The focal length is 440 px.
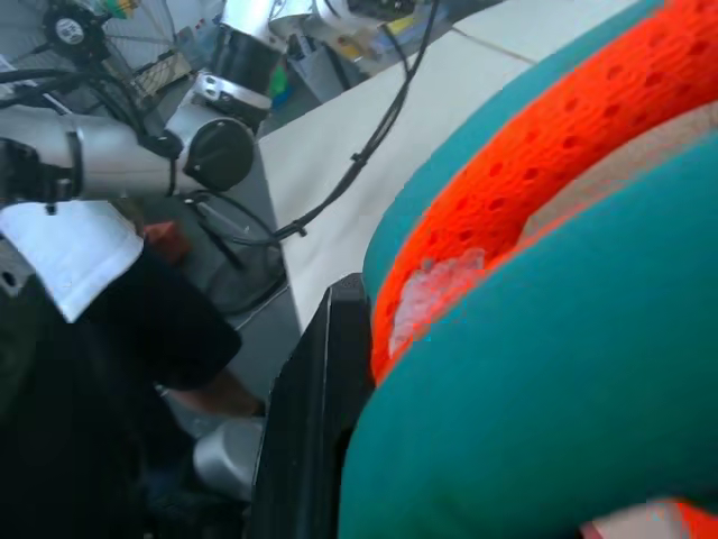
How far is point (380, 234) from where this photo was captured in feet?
0.270

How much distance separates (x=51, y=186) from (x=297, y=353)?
0.313m

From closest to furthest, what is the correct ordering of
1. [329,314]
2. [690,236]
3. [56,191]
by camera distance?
[690,236] → [329,314] → [56,191]

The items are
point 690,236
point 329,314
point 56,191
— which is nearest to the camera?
point 690,236

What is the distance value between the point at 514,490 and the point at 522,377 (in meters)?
0.013

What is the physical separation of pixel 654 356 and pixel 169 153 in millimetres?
358

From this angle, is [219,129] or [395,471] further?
[219,129]

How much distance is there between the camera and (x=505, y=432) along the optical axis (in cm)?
4.9

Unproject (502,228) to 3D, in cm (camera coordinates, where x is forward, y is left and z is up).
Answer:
(6.3, -2.1, 0.6)

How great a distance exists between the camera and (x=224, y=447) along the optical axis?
18.26 inches

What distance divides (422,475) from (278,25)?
360mm

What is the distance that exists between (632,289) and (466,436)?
2.4 cm

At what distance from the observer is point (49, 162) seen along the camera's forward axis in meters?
0.296

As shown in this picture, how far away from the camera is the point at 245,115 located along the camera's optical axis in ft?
1.195

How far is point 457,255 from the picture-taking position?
0.209ft

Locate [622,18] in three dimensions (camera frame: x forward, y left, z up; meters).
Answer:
(0.063, -0.039, 0.036)

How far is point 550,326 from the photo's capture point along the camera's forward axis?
0.049 metres

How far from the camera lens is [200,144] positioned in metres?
0.349

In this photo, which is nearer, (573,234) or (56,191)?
(573,234)

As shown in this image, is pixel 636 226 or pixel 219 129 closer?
pixel 636 226

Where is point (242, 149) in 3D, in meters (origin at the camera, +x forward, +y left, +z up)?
(0.369, 0.092, 0.099)

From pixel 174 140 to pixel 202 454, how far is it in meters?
0.327

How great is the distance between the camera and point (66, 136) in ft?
0.993
